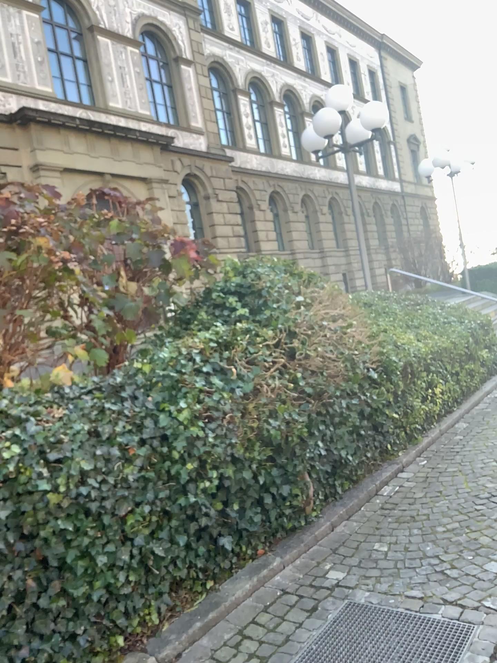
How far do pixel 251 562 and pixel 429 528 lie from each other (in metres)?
1.18

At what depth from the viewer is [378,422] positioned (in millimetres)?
4867

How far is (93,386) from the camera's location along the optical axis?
9.91 feet

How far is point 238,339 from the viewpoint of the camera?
3.71 meters

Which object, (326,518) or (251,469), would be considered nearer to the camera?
(251,469)

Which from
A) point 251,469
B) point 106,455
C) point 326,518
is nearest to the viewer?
point 106,455

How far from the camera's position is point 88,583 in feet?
8.12

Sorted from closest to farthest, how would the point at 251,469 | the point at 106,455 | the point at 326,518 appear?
the point at 106,455 < the point at 251,469 < the point at 326,518

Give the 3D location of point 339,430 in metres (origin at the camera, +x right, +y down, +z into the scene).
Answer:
(0.70, 0.81, 4.23)

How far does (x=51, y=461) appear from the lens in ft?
8.27

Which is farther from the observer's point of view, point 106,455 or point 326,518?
point 326,518

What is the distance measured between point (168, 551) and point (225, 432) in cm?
75

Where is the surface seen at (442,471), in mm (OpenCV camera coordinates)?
(1582, 1190, 4496)

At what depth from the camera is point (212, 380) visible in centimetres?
343

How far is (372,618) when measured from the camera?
2656mm

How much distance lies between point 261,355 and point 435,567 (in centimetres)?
163

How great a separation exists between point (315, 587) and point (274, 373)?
1412 millimetres

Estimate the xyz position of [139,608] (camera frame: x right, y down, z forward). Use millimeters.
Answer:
(-517, 1368, 2672)

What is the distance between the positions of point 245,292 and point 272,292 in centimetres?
23

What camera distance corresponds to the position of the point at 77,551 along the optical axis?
8.12 ft

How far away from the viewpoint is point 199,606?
288 centimetres

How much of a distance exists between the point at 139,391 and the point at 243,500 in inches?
37.9
